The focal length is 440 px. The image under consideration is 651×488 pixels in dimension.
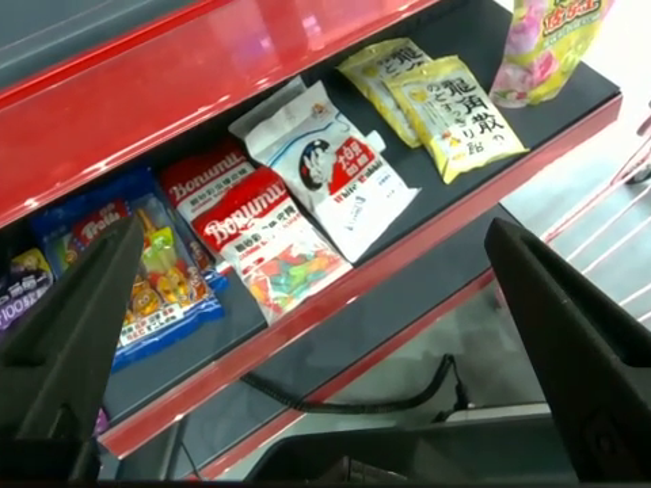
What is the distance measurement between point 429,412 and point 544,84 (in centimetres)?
66.3

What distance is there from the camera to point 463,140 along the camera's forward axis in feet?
2.097

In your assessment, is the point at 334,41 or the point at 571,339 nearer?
the point at 571,339

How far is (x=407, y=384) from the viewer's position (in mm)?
992

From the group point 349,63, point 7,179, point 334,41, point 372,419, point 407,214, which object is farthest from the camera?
point 372,419

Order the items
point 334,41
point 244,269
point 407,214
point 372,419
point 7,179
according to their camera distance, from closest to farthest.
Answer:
1. point 7,179
2. point 334,41
3. point 244,269
4. point 407,214
5. point 372,419

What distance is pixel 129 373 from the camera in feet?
1.636

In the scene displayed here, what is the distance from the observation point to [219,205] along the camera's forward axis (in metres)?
0.566

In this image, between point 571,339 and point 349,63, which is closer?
point 571,339

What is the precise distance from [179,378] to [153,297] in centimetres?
10.1

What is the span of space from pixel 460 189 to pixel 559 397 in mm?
562

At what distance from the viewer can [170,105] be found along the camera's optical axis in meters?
0.171

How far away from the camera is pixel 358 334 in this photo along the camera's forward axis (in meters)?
0.952

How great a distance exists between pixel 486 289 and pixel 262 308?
0.703m

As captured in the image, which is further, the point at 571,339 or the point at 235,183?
the point at 235,183

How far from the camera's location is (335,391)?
36.86 inches

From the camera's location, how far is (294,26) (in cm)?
18.5

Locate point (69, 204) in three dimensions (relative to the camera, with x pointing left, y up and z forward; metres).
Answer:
(0.337, 0.053, 0.557)

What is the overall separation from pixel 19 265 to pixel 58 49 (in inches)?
19.58

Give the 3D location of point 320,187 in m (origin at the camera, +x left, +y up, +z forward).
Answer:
(0.007, 0.071, 0.576)

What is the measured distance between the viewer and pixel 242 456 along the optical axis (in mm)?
851

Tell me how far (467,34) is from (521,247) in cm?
75.4

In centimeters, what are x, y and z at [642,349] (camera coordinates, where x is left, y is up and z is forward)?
(-5.9, -2.0, 8.8)
